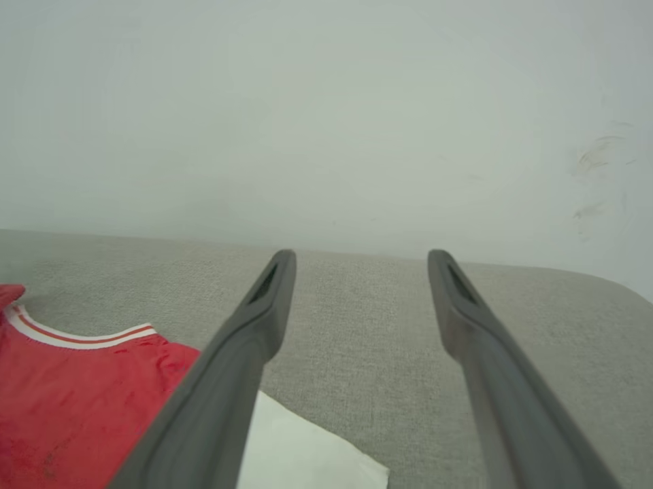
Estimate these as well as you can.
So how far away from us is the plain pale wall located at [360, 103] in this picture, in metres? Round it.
0.50 m

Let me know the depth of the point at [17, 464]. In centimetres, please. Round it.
19 cm

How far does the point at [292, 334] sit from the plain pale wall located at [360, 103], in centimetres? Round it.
38 cm

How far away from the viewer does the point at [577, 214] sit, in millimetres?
514 mm

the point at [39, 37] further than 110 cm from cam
nope

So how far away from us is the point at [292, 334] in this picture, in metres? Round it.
0.28 m

